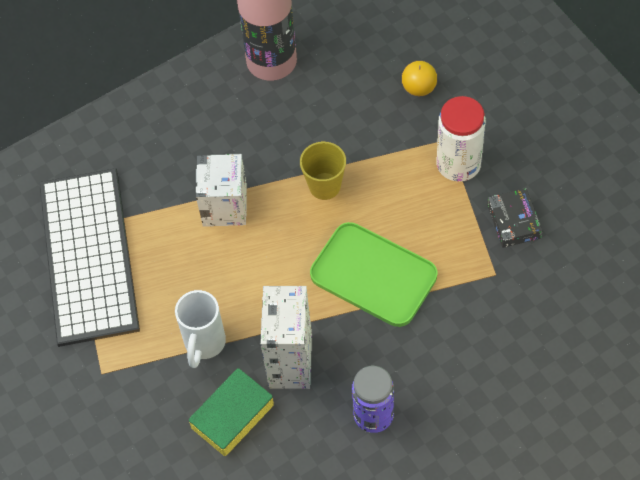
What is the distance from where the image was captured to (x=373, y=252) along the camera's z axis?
2325 mm

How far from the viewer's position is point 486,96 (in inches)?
97.04

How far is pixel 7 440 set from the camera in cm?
220.4

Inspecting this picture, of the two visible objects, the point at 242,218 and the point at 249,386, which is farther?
the point at 242,218

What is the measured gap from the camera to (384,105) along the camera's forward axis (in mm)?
2465

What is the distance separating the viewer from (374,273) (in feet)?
7.57

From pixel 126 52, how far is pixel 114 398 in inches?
59.44

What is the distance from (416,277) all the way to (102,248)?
1.663 ft

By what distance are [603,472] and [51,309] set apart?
2.932 ft

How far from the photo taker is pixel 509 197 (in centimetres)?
233.7

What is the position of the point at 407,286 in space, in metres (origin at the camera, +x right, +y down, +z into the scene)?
(0.139, 0.074, 2.294)

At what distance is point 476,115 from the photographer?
2264 millimetres

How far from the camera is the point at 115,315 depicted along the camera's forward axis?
7.467 ft

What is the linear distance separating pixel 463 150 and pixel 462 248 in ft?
0.52

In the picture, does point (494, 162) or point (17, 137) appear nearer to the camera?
point (494, 162)

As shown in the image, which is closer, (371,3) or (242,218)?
(242,218)

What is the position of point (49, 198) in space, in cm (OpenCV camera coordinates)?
(-44.5, -6.8, 238.2)

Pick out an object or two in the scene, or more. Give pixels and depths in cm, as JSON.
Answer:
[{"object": "keyboard", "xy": [88, 258], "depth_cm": 232.9}, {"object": "mug", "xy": [196, 316], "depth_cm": 225.7}]
